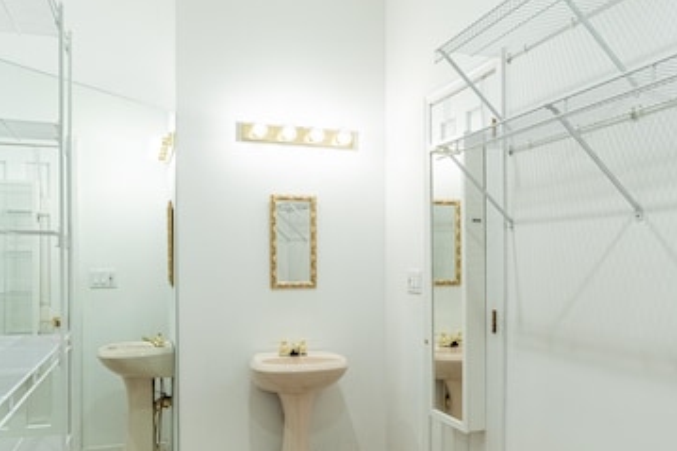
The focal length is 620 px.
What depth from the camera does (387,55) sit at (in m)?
3.86

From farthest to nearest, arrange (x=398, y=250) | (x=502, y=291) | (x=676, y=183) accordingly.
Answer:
(x=398, y=250) → (x=502, y=291) → (x=676, y=183)

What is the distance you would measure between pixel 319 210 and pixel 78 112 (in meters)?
1.37

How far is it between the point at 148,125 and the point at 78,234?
0.70m

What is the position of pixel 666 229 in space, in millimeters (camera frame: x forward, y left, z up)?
(1695, -930, -11)

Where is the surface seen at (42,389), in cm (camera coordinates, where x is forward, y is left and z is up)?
(273, 127, -72)

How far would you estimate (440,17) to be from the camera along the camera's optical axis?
10.4 feet

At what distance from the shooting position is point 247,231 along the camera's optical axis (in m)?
3.63

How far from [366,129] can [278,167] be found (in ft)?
1.97

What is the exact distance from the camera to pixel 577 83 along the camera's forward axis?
2.11 meters

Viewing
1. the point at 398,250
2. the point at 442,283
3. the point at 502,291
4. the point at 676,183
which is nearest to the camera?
the point at 676,183

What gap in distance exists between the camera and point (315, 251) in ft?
12.2

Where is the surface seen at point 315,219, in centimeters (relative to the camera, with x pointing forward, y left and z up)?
(373, 13, 3)

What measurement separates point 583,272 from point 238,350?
2145 millimetres

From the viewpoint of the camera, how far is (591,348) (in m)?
1.98

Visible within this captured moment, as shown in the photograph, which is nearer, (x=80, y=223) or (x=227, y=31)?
(x=80, y=223)

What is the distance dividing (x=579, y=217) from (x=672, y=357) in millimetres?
583

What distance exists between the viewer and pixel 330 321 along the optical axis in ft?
12.2

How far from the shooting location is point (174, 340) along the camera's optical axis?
3.48 metres

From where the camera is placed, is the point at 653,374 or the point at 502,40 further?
the point at 502,40

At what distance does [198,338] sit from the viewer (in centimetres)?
350

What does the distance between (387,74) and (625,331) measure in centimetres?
243
